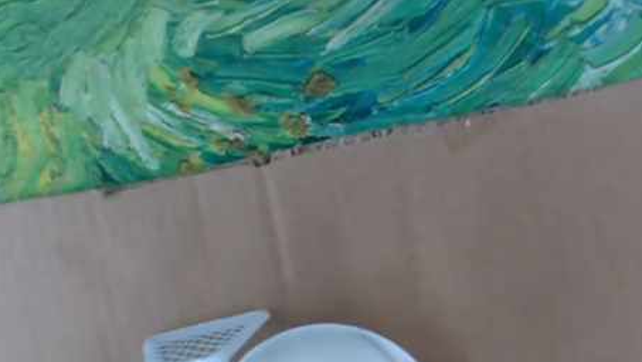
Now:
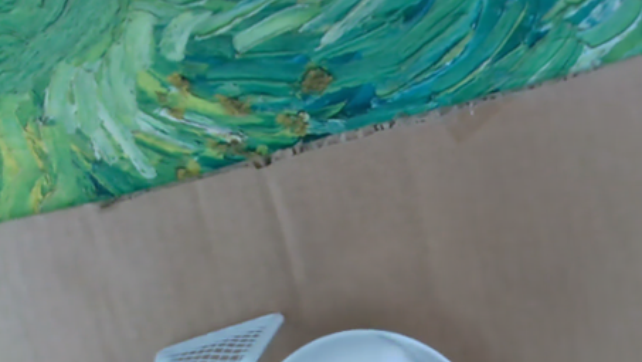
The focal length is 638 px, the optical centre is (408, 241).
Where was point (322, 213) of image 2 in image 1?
[316, 214]
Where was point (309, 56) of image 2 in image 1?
[314, 60]
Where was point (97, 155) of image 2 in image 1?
[105, 144]
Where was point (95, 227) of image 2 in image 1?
[98, 213]
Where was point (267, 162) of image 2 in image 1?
[266, 161]
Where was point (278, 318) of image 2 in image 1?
[264, 315]
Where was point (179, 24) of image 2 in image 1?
[192, 22]
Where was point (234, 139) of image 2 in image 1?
[237, 137]
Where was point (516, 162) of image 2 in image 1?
[510, 177]
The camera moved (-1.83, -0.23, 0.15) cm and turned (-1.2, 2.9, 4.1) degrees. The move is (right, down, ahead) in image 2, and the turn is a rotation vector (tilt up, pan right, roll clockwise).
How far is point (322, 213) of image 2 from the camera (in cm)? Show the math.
Same point in image 1: (316, 214)
Lens distortion: small
Corrected for the turn = (316, 214) rotated by (1.2, -2.9, -4.1) degrees = (280, 208)
Parallax in x = 280 − 322 = -42 px
Pixels from centre = 280 − 408 = -128 px
Depth = (focal length × move right − pixels from centre × move ahead) / parallax = (638 × (-1.83) − (-128) × 0.15) / (-42) = (-1167.54 − (-19.2)) / (-42) = -1148.34 / (-42) = 27.3 cm
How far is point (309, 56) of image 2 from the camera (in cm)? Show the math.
Same point in image 1: (314, 60)
Lens distortion: small
Corrected for the turn = (314, 60) rotated by (1.2, -2.9, -4.1) degrees = (267, 52)
Parallax in x = 267 − 309 = -42 px
Pixels from centre = 267 − 408 = -141 px
Depth = (focal length × move right − pixels from centre × move ahead) / parallax = (638 × (-1.83) − (-141) × 0.15) / (-42) = (-1167.54 − (-21.15)) / (-42) = -1146.39 / (-42) = 27.3 cm
